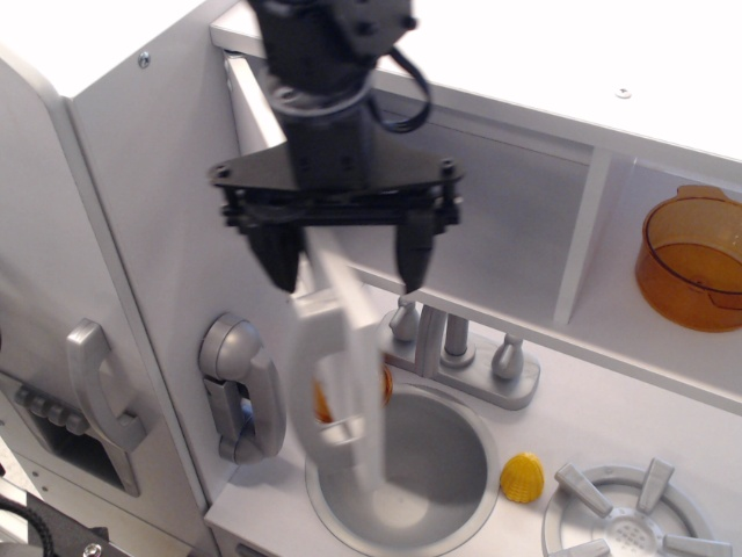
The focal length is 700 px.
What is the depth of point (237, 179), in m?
0.286
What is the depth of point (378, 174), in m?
0.281
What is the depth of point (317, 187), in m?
0.277
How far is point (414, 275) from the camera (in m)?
0.312
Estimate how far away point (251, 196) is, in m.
0.295
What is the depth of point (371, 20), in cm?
22.3
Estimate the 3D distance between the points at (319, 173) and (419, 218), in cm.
4.5
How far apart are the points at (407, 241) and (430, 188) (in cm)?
2.4
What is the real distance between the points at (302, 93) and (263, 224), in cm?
6.7
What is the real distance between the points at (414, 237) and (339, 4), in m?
0.109
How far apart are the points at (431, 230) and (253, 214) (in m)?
0.074
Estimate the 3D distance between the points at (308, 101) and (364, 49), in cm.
2.7
